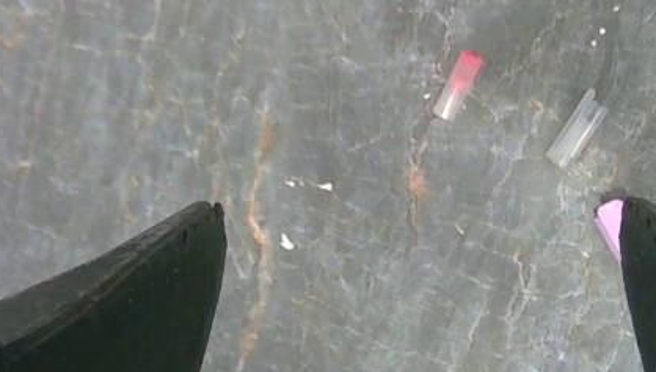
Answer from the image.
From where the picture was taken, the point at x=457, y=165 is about 0.382 m away.
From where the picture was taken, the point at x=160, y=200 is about 0.474 m away.
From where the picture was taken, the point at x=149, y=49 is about 0.453 m away.
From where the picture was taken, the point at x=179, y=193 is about 0.467 m away.
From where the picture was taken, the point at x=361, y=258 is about 0.420 m away.
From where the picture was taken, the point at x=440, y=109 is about 0.369 m away.
